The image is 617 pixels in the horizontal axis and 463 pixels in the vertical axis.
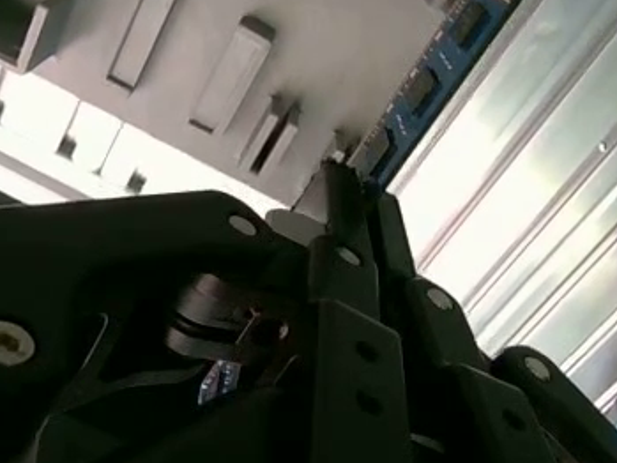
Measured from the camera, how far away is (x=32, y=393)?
2.78 inches

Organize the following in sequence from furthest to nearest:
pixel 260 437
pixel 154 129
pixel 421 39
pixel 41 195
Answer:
pixel 41 195
pixel 154 129
pixel 421 39
pixel 260 437

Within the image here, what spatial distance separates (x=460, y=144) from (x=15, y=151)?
0.760 feet

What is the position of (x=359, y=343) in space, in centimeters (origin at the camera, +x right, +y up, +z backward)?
(0.7, -1.6, -9.8)

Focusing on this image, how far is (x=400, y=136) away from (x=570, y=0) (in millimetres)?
212

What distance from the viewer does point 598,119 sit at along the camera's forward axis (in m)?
0.354

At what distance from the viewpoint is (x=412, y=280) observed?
0.441 ft

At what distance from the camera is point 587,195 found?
0.373m

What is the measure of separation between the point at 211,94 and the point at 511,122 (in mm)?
150

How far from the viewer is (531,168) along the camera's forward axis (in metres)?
0.367

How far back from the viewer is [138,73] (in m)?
0.332

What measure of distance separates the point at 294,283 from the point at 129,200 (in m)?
0.030

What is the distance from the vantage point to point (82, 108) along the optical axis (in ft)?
1.174

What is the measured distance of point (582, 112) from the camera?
35.2 centimetres

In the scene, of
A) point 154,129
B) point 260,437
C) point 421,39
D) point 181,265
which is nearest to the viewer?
point 260,437

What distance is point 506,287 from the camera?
0.402 metres

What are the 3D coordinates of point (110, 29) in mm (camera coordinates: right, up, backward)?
(-93, 95, -331)

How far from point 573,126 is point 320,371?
0.307 meters

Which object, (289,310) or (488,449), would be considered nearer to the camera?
(488,449)

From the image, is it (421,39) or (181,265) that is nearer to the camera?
(181,265)

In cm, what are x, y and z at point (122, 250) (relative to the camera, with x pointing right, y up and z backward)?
(-2.6, -0.3, -9.7)

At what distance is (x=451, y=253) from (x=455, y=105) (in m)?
0.085

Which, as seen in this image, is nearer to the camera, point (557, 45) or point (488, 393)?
point (488, 393)
